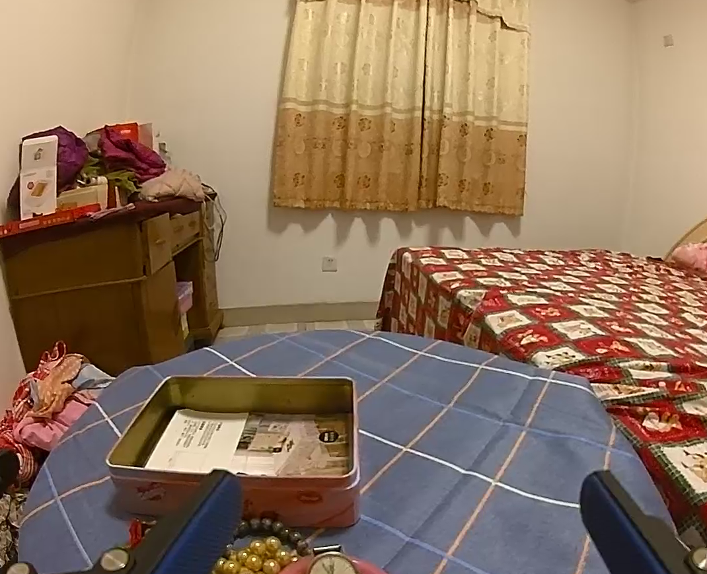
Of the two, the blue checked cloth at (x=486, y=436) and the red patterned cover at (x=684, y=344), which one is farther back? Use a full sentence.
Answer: Comparing the blue checked cloth at (x=486, y=436) with the red patterned cover at (x=684, y=344), the object at greater depth is the red patterned cover.
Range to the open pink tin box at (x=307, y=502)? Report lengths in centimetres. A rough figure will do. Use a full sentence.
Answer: Seen from the camera, the open pink tin box at (x=307, y=502) lies at a depth of 25 cm.
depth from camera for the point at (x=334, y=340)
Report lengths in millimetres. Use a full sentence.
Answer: The distance from the camera to the point at (x=334, y=340) is 579 mm.
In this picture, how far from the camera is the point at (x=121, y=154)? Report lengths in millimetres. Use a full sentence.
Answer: Looking through the camera, the point at (x=121, y=154) is about 1343 mm away.
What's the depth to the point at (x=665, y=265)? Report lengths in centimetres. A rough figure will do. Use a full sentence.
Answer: The point at (x=665, y=265) appears at a camera distance of 160 cm.
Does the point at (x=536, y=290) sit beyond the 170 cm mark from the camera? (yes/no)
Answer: no
